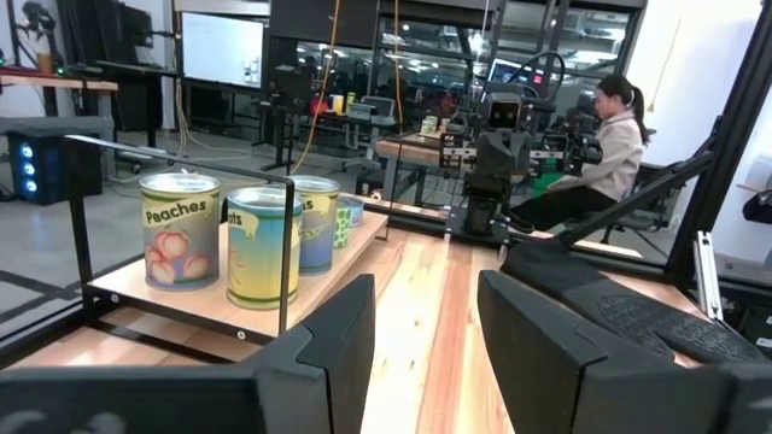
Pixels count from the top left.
<question>how long the can at (181,194) in real life
Measure in inches.</question>
<answer>4.4 inches</answer>
<question>Tell me the distance from the camera to the can at (181,194). Measure in inches.</question>
<answer>13.5 inches</answer>
